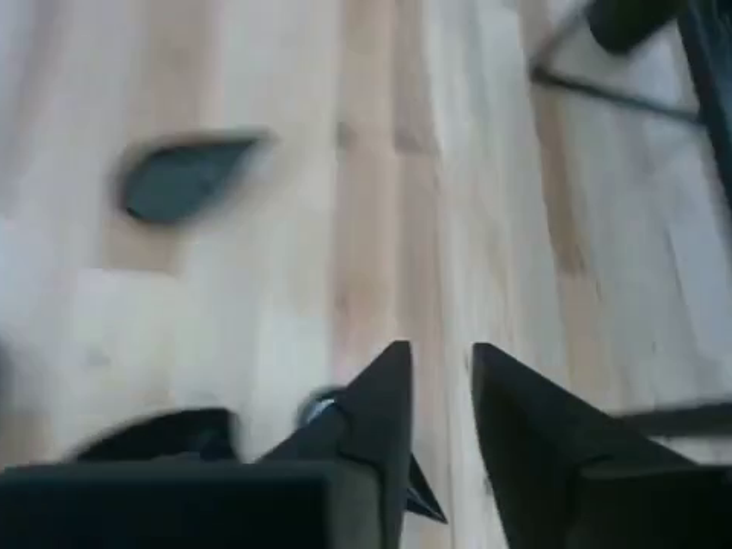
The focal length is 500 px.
(1) How far from the camera would you say the spot at column 176, row 253 is? Round it.
Solution: 30cm.
(2) Find the real distance, not the image one, between the spot at column 330, row 258 and the spot at column 276, row 220. Round it.
Solution: 4cm.
(3) Which one is less deep in the scene, the spot at column 389, row 401 or the spot at column 276, row 220?
Solution: The spot at column 389, row 401.
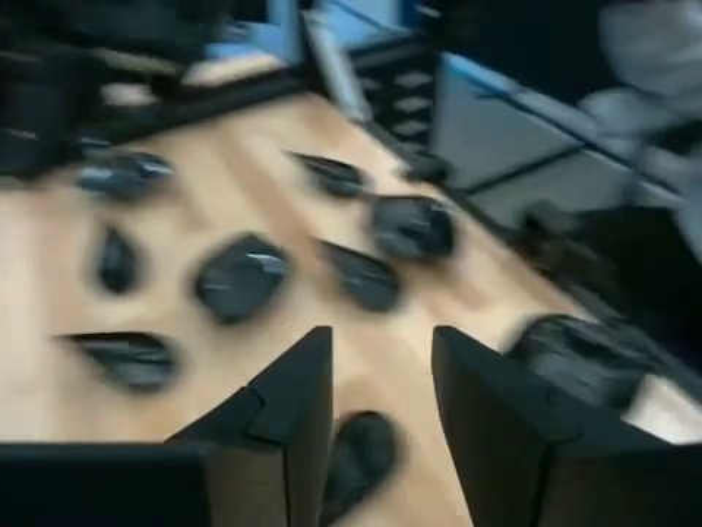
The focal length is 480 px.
(4) How far from the camera would you say the spot at column 399, row 324 is? Round it.
Solution: 39cm.
(5) Find the real distance, not the image one, between the spot at column 490, row 193 and the spot at column 473, row 212. Round it.
Solution: 145cm.
(6) Which one is less deep in the scene, the spot at column 544, row 34 or the spot at column 69, row 167?
Solution: The spot at column 69, row 167.
